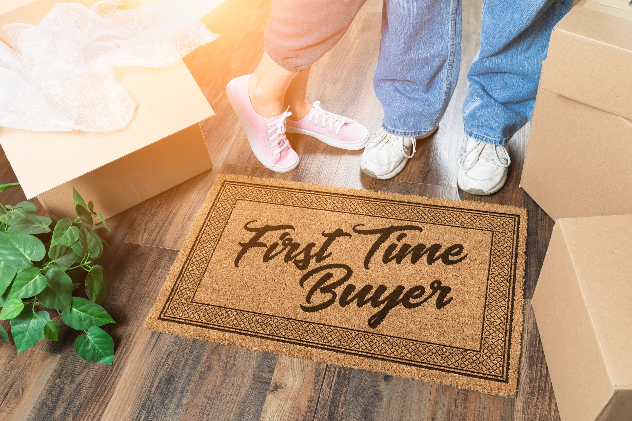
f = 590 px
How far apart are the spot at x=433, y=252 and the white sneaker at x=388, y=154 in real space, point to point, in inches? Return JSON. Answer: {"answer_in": 10.0}
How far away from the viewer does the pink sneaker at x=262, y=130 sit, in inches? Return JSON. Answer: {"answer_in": 53.0}
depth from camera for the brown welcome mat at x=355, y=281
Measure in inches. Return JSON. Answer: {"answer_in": 45.9}
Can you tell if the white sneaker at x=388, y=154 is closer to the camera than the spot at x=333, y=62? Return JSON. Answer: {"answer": true}
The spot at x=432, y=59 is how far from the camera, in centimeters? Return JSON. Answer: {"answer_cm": 116.7}
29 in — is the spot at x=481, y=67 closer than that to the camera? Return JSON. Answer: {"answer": false}
